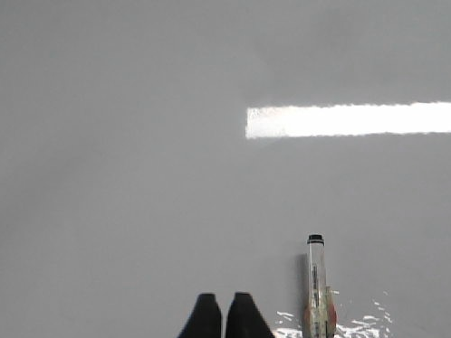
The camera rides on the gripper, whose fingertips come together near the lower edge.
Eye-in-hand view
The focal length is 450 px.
What's the spacing between the jaw tips and the marker at pixel <316, 303>?
Answer: 304 millimetres
